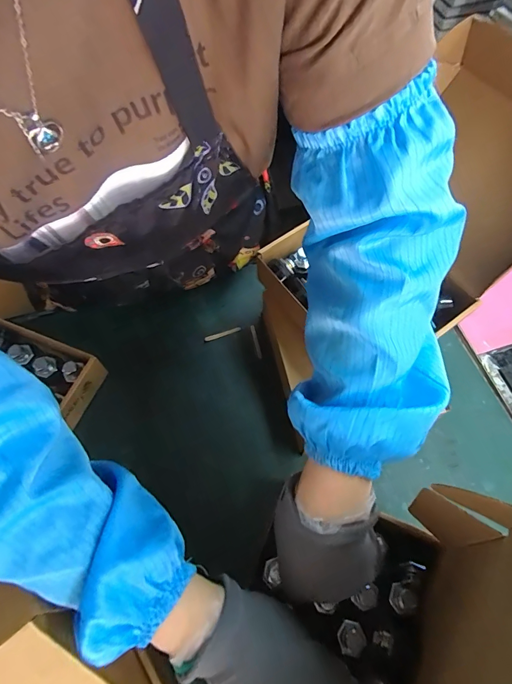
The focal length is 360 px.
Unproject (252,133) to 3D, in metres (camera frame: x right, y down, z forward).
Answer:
(-0.002, -0.130, 0.228)

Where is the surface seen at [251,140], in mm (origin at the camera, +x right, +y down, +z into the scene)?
(-3, -129, 233)

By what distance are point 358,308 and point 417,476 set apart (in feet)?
1.010

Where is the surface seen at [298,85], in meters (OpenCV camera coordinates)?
(0.022, -0.135, 0.192)

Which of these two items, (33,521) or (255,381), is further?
(255,381)

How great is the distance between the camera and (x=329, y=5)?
16.1 centimetres

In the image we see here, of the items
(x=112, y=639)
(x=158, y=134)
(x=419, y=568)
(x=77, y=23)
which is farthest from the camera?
(x=419, y=568)

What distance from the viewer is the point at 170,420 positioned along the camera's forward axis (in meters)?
0.461

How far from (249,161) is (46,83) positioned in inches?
5.15

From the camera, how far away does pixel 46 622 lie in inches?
9.73

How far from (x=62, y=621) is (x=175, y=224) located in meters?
0.295

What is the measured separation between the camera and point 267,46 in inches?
6.98

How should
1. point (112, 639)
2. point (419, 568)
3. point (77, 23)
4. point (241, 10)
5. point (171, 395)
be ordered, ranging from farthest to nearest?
point (171, 395)
point (419, 568)
point (112, 639)
point (241, 10)
point (77, 23)

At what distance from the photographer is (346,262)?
0.238 m

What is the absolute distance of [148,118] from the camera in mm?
194

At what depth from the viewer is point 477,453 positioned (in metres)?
0.450

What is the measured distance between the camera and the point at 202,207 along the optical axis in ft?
0.865

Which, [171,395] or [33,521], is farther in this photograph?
[171,395]

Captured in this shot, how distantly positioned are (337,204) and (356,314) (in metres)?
0.068

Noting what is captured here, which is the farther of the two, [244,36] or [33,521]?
[33,521]

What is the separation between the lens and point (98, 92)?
0.170 metres

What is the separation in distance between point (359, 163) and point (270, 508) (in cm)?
36.0

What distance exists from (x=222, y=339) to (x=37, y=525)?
1.078 feet
